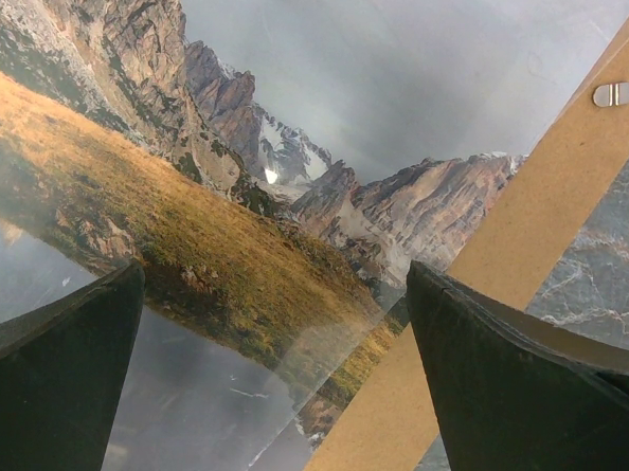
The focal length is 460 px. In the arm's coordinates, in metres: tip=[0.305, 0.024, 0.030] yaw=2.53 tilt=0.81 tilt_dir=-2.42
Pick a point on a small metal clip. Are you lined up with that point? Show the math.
Small metal clip: pixel (619, 93)
Going straight down, the gripper lands at: (266, 266)
Error right in the picture ≈ 0.127 m
Error up in the picture ≈ 0.061 m
Picture right, in the arm's axes = (cos(yaw), sin(yaw)) = (cos(2.53), sin(2.53)) = (-0.819, 0.574)
Picture up, in the arm's axes = (-sin(yaw), cos(yaw)) = (-0.574, -0.819)
Move = error right * picture right + error up * picture up = 0.127 * (-0.819, 0.574) + 0.061 * (-0.574, -0.819) = (-0.139, 0.023) m
New position = tip + move = (0.305, 0.024) + (-0.139, 0.023) = (0.166, 0.047) m
Distance to move = sqrt((-0.139)^2 + 0.023^2) = 0.141 m
Lined up (within 0.02 m)? 0.141 >= 0.02, so no
